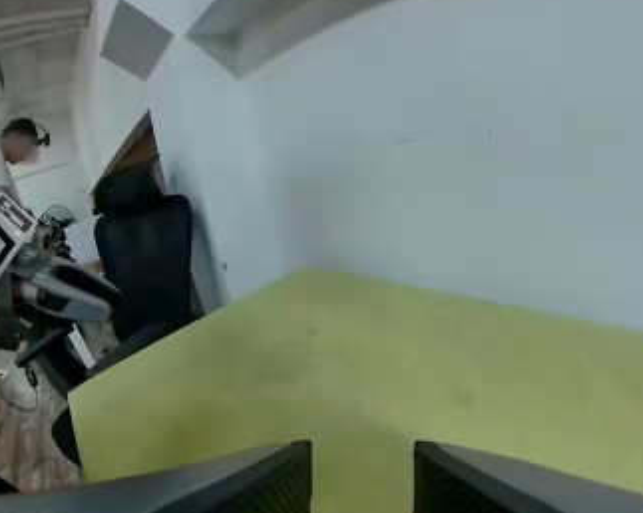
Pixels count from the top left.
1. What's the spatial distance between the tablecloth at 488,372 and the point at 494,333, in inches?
I get 3.6 in.
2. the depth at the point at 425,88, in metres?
The point at 425,88 sits about 0.516 m away.
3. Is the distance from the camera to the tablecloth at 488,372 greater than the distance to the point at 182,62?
no
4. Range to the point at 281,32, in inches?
Close to 28.8 in.
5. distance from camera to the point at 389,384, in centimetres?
Roughly 33.3 cm from the viewpoint.
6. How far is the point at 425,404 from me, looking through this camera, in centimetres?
Its depth is about 29.1 cm.
